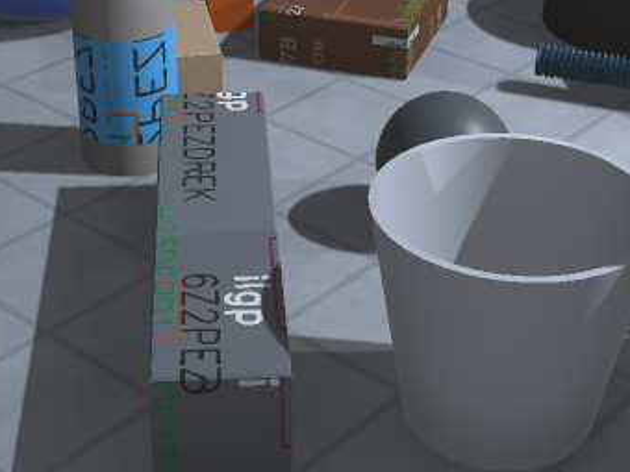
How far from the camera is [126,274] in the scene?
541 mm

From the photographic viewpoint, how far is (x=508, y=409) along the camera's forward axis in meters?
0.43

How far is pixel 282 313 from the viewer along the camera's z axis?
1.447 feet

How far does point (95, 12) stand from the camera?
1.861 ft

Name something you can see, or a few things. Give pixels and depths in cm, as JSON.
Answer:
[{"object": "box", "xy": [217, 304], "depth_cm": 44.5}]

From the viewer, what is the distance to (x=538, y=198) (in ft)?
1.55

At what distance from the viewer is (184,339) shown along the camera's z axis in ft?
1.41

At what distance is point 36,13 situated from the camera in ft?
2.35

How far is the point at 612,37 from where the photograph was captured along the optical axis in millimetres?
706
